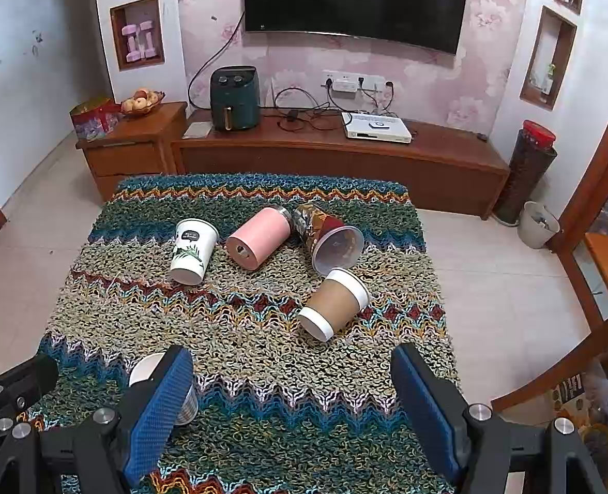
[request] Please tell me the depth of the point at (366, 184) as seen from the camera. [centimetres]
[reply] I'd say 68.4 centimetres.
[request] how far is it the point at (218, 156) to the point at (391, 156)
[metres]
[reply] The distance is about 0.820 metres.
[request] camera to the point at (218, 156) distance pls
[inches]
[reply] That's 57.6 inches.
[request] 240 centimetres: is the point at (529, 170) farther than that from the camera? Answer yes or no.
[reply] no
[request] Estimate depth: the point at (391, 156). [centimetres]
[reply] 142.1 centimetres or so.
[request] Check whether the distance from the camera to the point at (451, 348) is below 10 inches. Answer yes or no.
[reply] no
